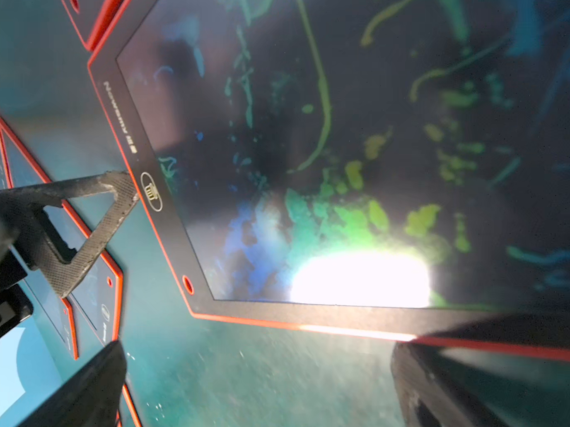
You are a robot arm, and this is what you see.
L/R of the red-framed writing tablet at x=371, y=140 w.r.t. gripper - right
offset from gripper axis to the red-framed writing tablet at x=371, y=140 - right: 1.1 inches, up: 2.7 inches
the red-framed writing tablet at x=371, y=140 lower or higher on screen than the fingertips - higher
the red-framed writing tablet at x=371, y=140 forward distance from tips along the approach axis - 0.5 inches
